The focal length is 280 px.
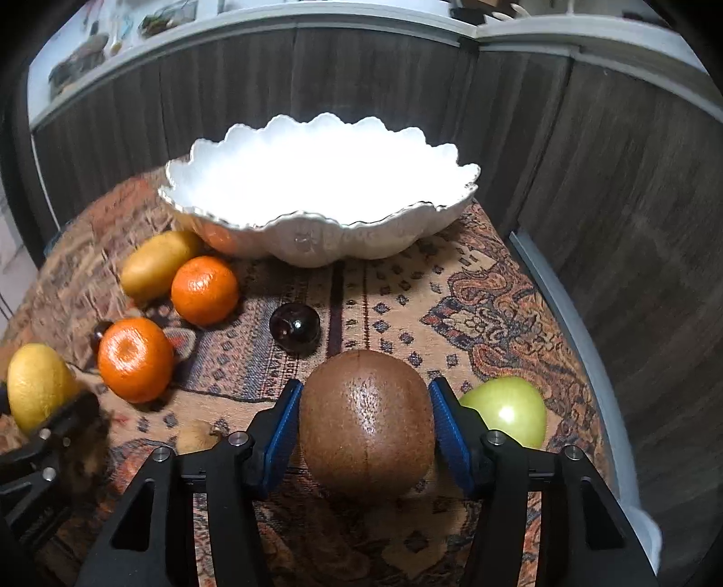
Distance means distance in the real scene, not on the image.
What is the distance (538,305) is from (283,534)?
233mm

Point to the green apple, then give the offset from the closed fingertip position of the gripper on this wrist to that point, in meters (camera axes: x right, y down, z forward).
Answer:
(506, 410), offset (0.054, 0.002, -0.036)

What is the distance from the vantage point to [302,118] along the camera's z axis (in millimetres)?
580

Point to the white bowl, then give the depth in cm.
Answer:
(316, 239), 14.1 cm

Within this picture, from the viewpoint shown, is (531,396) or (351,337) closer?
(531,396)

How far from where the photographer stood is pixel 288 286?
18.9 cm

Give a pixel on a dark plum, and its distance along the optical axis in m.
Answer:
(295, 328), 0.143 m

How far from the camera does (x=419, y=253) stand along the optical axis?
22.5 centimetres

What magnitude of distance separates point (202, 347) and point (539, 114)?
51.2cm

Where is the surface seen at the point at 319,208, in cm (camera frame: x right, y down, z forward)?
(-4.4, -9.7, 25.1)

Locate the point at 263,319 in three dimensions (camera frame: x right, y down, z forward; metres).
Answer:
(-0.065, 0.006, 0.169)

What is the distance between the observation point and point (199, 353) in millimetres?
145

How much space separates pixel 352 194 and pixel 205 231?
0.171 m

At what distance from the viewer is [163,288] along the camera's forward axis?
160mm

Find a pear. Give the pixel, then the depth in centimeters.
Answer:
(158, 264), 15.3 centimeters

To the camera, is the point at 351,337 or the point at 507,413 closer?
the point at 507,413

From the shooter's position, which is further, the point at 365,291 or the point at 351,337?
the point at 365,291

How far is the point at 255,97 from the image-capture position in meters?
0.515

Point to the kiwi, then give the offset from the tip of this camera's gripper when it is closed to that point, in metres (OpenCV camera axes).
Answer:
(367,424), offset (-0.001, 0.001, -0.042)

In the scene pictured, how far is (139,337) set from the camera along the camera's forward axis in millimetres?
108

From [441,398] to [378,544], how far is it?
2.93 inches

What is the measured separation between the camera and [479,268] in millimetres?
223
